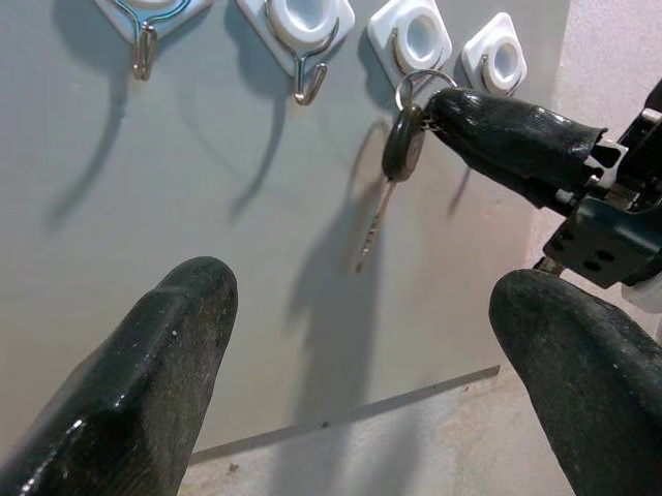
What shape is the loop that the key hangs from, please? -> A round ring
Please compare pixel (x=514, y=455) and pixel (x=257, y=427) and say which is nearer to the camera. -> pixel (x=257, y=427)
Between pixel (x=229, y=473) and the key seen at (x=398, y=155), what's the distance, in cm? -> 17.8
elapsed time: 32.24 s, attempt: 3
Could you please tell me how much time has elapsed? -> 32.24 s
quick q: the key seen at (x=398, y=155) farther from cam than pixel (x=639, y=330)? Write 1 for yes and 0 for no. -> 1
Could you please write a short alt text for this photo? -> A robot gripper holds a key on a ring beside a row of hooks on a pale panel.
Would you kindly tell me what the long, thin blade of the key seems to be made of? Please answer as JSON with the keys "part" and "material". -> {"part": "key blade", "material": "metal"}
